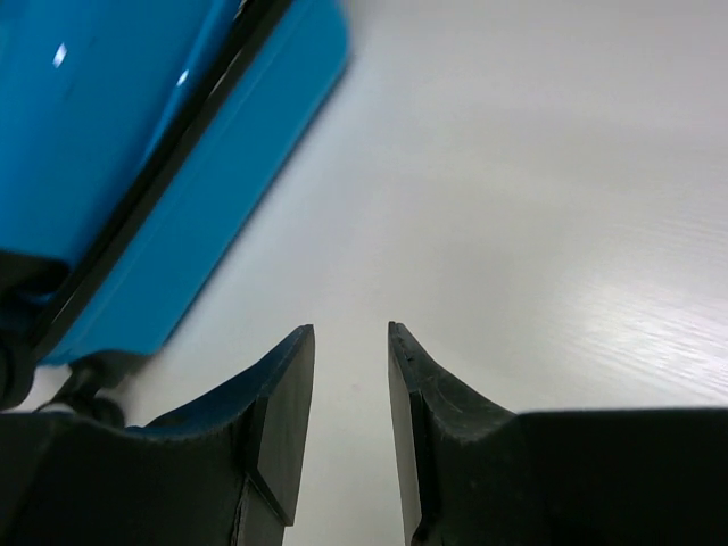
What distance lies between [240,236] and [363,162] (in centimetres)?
12.6

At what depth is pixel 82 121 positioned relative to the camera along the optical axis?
255mm

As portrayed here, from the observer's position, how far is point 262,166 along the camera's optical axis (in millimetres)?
366

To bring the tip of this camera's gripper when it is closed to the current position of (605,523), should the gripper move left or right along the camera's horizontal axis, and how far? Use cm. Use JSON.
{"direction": "right", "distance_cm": 2.1}

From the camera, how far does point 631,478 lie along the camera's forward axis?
0.099 ft

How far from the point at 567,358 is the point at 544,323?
25mm

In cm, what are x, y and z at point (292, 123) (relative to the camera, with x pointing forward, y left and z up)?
(37.7, 6.2, 12.9)

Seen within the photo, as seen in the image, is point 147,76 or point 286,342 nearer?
point 286,342

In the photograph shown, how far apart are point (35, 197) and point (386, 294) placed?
0.223 meters

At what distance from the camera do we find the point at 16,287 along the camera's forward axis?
27.0 centimetres

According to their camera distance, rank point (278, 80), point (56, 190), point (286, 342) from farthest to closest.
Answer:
point (278, 80)
point (56, 190)
point (286, 342)

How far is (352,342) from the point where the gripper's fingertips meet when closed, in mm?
178

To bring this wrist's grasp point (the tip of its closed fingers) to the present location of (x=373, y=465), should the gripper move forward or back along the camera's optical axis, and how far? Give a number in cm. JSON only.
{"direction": "forward", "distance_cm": 14.4}

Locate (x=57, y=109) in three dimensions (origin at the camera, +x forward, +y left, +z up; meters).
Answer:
(0.244, 0.170, 0.091)

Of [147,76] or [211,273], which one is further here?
[211,273]

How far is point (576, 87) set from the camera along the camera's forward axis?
1.059 feet

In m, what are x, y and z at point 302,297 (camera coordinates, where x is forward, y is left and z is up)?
(0.354, 0.050, -0.017)

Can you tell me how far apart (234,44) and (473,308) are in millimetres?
240

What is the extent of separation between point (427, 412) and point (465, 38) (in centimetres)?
37.8

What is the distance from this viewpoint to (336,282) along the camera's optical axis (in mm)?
346

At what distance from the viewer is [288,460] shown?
102mm

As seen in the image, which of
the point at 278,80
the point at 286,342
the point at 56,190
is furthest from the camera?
the point at 278,80

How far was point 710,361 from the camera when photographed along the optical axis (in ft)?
0.792

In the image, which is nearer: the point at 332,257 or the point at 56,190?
the point at 56,190

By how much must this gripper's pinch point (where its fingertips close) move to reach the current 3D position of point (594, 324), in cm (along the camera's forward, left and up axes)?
(12.0, -14.2, -1.0)

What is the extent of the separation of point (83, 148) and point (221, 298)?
6.33 inches

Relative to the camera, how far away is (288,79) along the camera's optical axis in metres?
0.353
